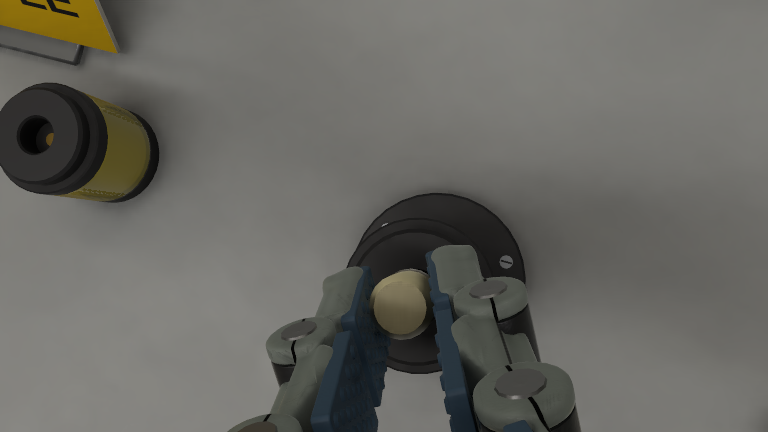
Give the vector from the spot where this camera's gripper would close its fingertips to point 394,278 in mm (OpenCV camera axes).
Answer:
(-3, -13, -1)

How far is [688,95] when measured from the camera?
31.8cm

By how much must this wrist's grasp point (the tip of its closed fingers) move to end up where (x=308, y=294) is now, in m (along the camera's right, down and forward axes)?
(-0.044, 0.011, 0.170)

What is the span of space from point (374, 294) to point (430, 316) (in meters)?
0.01

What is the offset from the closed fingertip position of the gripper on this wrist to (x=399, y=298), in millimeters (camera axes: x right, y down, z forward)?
(-2, -8, -3)

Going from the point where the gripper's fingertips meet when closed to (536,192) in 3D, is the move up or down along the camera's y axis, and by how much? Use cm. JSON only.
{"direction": "up", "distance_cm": 4.0}

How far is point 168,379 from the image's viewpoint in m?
0.35

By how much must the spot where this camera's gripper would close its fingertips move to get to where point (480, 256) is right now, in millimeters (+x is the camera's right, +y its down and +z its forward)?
(25, -16, 45)

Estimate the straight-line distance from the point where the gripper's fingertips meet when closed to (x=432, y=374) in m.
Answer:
0.17

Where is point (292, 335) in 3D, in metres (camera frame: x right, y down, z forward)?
(-0.020, 0.026, 0.148)

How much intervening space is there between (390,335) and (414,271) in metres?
0.03

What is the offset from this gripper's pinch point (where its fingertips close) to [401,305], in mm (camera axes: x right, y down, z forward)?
(-1, -6, -3)

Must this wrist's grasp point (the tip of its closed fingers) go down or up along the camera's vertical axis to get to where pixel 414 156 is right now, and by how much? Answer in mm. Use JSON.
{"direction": "up", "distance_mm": 58}

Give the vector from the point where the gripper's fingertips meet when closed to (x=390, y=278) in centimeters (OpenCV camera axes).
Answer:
(-0.4, -1.3, 0.0)

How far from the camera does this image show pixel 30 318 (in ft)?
1.17

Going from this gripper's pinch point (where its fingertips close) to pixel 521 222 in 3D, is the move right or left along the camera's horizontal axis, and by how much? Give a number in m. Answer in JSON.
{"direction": "right", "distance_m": 0.061}

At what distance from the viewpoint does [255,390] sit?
1.114 feet

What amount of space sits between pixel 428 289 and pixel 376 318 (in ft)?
0.05

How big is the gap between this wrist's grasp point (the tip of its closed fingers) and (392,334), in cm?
0.4

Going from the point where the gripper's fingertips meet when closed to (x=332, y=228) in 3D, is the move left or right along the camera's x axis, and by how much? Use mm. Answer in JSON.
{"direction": "left", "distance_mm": 32}
